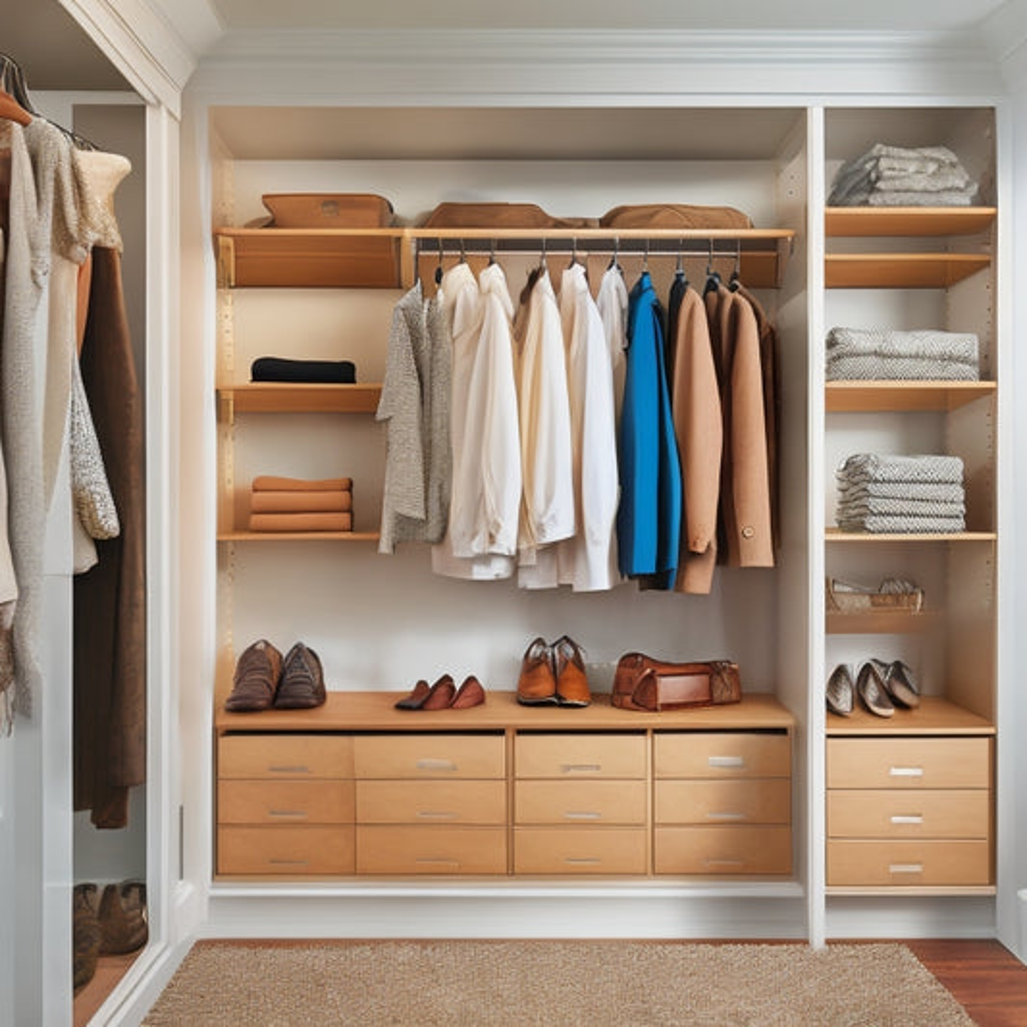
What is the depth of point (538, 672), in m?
3.248
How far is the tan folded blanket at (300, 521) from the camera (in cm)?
316.8
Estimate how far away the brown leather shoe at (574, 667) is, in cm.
327.0
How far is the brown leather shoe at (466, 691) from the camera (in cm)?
322.9
